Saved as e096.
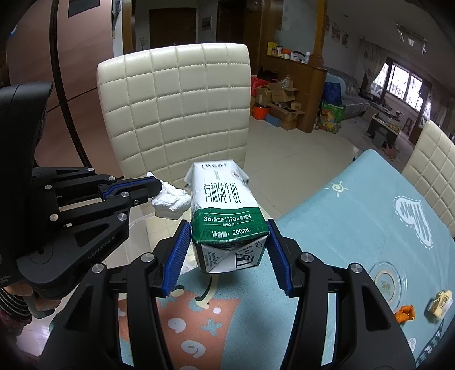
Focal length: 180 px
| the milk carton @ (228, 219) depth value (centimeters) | 11 |
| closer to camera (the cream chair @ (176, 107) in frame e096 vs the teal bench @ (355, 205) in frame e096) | teal bench |
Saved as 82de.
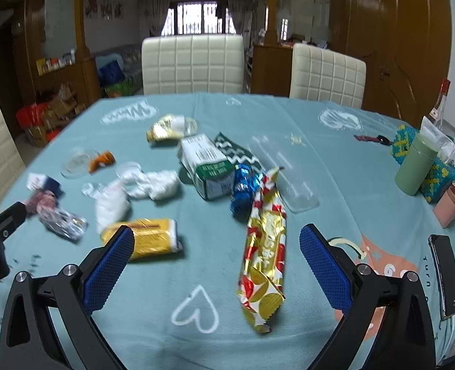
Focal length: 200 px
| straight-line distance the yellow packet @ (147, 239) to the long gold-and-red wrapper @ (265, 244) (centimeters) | 12 |
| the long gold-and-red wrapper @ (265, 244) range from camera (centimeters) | 20 |
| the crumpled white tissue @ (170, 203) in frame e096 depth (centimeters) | 17 |
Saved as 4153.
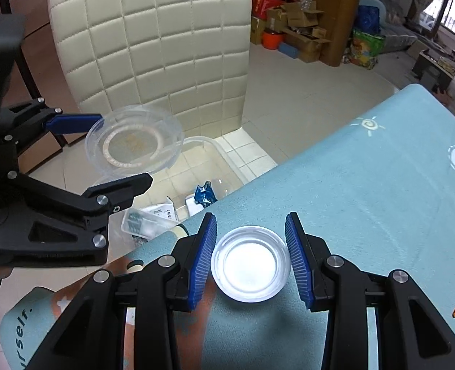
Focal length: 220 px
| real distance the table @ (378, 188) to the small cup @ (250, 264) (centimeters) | 15 |
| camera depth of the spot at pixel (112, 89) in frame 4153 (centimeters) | 36 |
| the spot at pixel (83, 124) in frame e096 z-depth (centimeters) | 85 |
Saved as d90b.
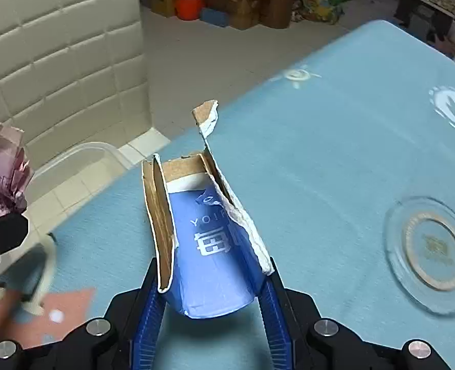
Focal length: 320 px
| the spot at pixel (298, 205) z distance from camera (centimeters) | 19 |
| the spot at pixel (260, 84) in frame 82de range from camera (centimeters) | 185 |
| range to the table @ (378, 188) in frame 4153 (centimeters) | 18 |
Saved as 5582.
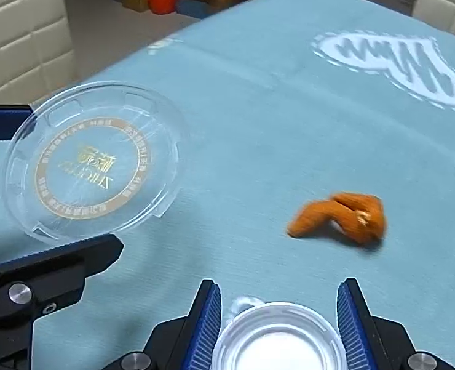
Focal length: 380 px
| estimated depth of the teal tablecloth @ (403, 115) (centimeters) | 28 |
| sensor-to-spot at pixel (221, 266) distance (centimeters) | 19 |
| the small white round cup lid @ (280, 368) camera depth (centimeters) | 11 |
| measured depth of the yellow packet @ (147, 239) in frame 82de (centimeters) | 19 |
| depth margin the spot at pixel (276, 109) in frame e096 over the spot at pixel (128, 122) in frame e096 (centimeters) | 165 |
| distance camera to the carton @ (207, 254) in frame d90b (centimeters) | 12 |
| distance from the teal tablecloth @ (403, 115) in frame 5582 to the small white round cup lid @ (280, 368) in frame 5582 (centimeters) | 24 |
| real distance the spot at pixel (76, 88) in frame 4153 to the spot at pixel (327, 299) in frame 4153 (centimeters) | 45 |
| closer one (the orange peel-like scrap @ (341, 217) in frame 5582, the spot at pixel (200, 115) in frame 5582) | orange peel-like scrap @ (341, 217) in frame 5582 |
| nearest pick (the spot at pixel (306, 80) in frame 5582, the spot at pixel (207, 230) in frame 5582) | spot at pixel (207, 230) in frame 5582 |
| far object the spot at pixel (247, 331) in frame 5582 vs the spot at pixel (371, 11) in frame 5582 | spot at pixel (371, 11) in frame 5582 |
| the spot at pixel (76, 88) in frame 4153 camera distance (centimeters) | 31 |
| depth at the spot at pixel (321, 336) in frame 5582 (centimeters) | 11 |
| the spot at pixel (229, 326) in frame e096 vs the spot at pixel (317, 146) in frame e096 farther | spot at pixel (317, 146) in frame e096 |
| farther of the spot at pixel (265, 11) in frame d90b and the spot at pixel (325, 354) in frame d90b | spot at pixel (265, 11) in frame d90b |
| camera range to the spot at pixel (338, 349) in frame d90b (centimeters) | 7 |
